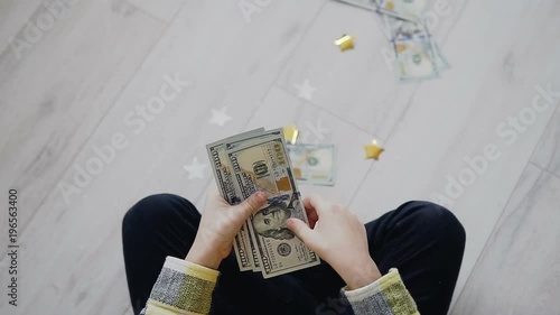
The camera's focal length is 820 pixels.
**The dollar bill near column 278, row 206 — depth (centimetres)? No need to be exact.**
About 90 centimetres.

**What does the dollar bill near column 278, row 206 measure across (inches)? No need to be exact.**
It measures about 2 inches.

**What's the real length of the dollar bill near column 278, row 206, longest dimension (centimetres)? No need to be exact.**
Probably 15 centimetres.

